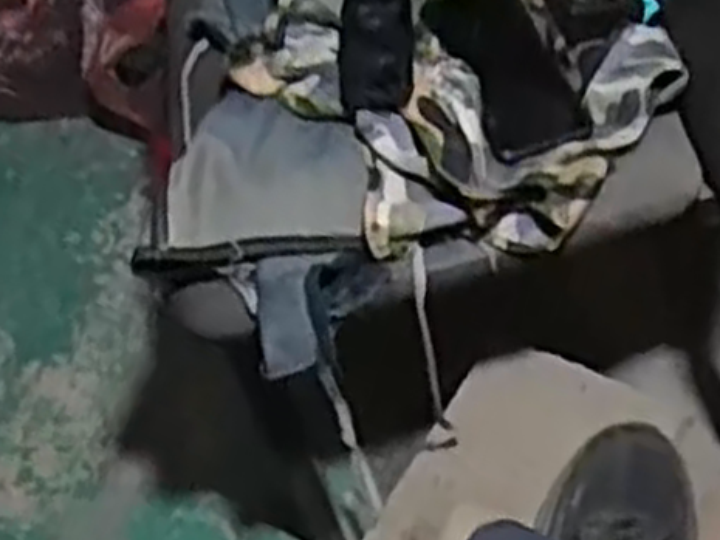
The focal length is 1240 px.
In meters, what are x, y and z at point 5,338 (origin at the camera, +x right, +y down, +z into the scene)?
(-0.415, 0.082, 1.495)

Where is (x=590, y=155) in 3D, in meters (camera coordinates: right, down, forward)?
(0.172, -0.085, 0.922)

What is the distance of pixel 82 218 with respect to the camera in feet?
5.24

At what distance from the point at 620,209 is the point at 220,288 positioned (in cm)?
30.9

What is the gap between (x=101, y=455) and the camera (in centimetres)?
138.6

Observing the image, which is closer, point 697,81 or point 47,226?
point 697,81

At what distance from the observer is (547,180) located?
891mm

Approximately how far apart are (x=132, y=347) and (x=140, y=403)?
8.8 cm

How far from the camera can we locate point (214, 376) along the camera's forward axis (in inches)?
53.77

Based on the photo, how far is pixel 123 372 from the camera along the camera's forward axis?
56.93 inches

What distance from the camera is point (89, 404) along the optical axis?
1430 millimetres

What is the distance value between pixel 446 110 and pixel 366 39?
0.10 meters

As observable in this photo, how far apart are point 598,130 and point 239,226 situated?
10.86 inches

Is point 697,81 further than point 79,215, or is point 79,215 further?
point 79,215

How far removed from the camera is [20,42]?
1.63 meters

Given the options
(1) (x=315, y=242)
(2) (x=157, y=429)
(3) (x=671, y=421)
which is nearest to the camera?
(1) (x=315, y=242)

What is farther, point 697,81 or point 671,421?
point 671,421

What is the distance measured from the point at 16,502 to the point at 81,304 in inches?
10.52

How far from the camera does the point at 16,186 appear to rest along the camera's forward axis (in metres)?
1.63

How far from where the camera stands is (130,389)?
1.44 meters

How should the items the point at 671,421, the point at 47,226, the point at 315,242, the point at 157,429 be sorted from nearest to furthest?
1. the point at 315,242
2. the point at 671,421
3. the point at 157,429
4. the point at 47,226

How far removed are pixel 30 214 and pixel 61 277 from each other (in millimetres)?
109

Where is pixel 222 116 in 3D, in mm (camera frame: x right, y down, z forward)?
(-104, -116, 967)
